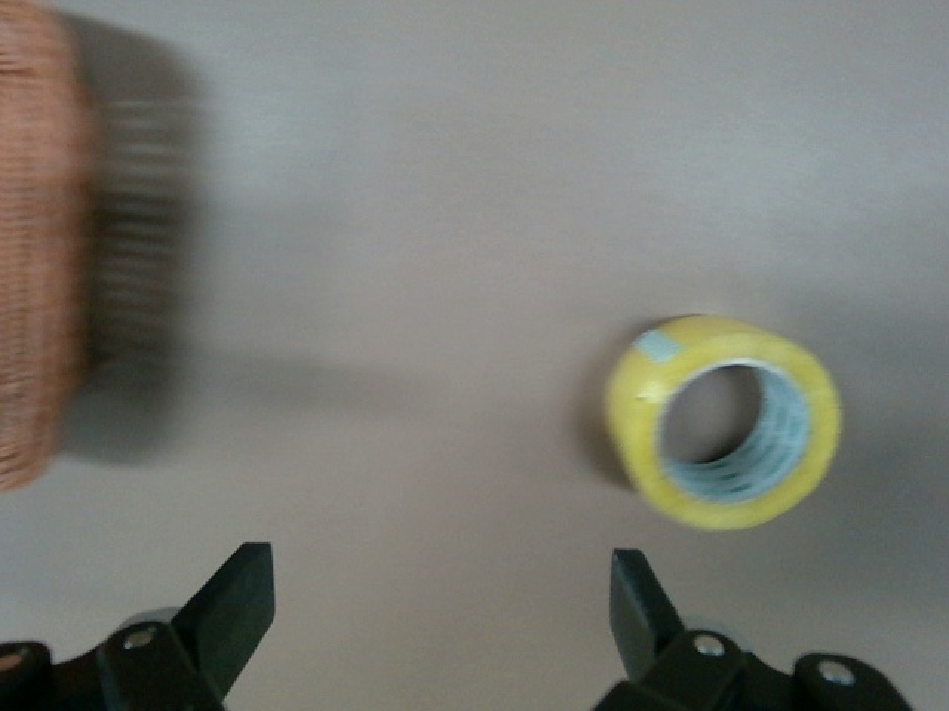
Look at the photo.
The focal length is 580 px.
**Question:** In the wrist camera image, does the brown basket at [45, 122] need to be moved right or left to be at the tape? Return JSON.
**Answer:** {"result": "right"}

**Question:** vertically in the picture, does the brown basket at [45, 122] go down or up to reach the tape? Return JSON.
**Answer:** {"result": "down"}

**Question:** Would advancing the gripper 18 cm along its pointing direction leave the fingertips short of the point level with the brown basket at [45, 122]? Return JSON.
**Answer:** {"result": false}

